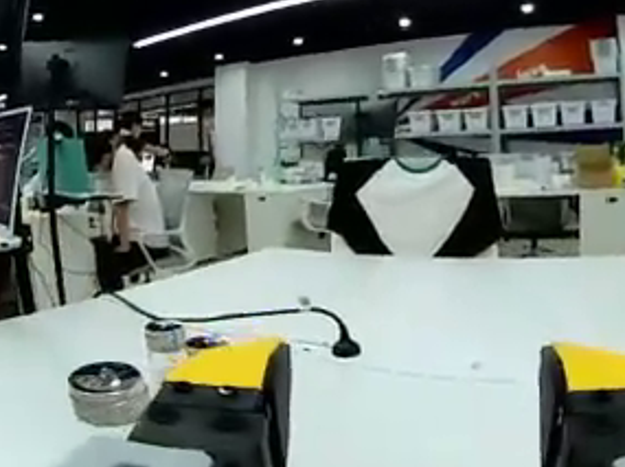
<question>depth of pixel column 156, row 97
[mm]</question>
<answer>approximately 5719 mm</answer>
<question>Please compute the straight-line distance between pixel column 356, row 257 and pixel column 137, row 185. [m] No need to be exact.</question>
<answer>approximately 1.68 m</answer>
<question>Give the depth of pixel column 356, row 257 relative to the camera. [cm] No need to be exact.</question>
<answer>approximately 120 cm</answer>
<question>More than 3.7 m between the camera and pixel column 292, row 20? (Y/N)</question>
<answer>Y</answer>
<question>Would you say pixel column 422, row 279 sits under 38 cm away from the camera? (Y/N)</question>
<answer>N</answer>
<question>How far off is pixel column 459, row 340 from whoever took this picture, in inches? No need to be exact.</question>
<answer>approximately 24 in</answer>
